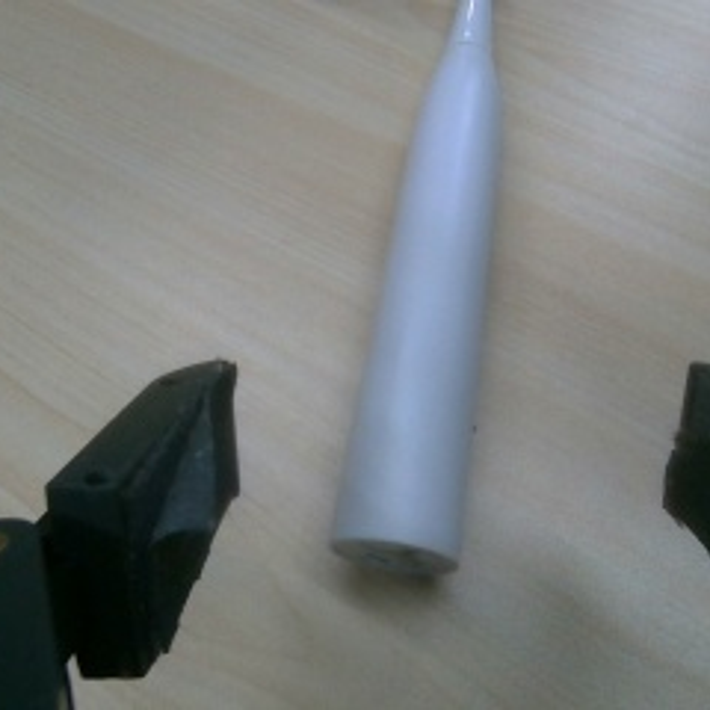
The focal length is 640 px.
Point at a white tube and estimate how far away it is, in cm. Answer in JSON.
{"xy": [403, 489], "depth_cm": 12.8}
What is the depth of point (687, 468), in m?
0.09
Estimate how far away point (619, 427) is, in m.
0.15
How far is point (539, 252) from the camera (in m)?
0.18
